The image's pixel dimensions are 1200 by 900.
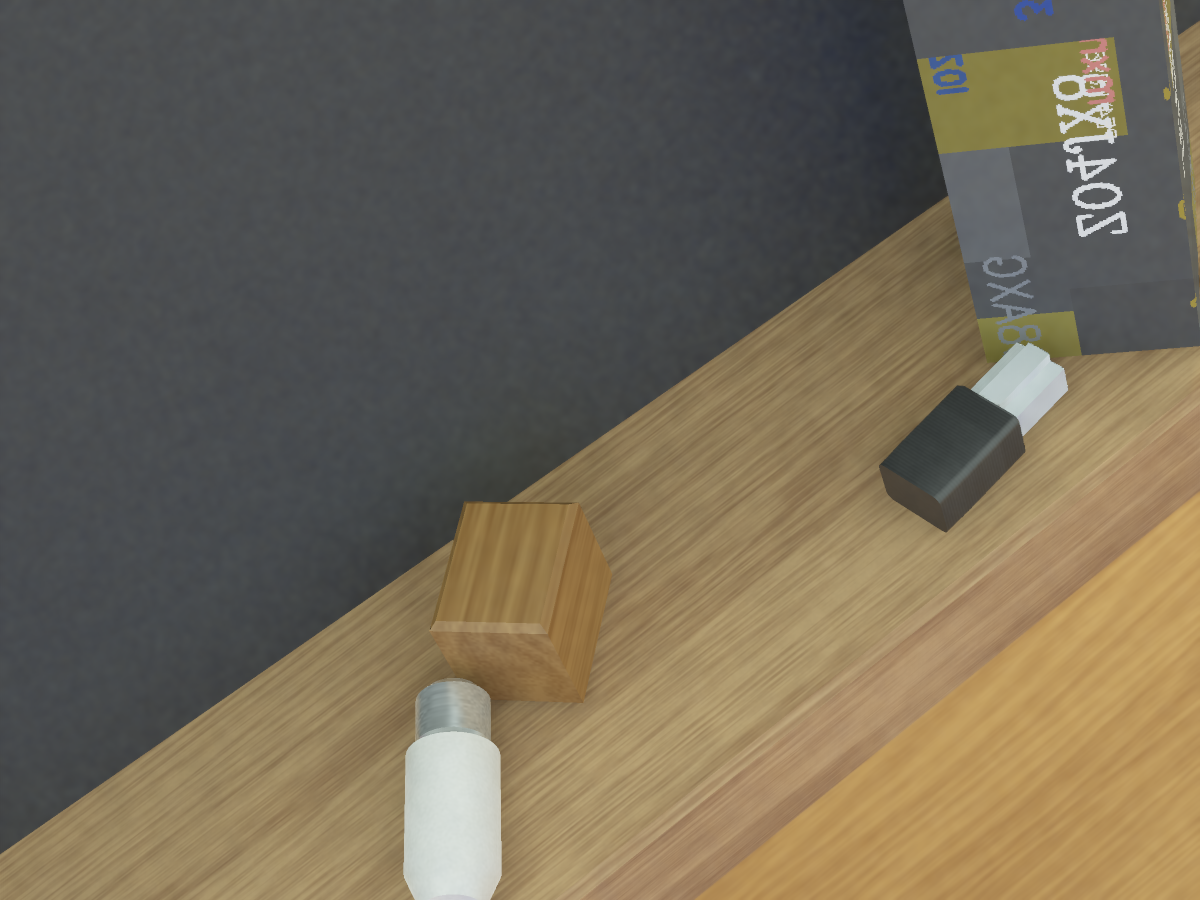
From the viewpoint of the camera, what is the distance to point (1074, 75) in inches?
16.78

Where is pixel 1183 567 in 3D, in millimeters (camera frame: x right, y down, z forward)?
(292, 59, 1253)

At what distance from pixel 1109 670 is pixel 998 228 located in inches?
31.63

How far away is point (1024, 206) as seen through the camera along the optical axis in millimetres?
454

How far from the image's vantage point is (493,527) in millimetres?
466

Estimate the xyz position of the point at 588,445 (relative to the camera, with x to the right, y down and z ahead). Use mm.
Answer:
(-2, -1, 507)

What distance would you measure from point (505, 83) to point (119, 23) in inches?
3.01

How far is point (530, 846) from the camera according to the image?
45.5cm

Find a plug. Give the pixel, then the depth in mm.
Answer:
[452, 796], 445 mm

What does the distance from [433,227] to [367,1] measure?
0.052 meters

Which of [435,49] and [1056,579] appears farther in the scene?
[1056,579]

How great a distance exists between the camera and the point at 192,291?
0.427 m

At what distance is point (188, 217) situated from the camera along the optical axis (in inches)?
16.40

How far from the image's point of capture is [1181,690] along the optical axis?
47.73 inches

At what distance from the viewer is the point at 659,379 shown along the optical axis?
0.507 m

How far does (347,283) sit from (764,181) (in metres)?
0.091

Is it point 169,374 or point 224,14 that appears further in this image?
point 169,374
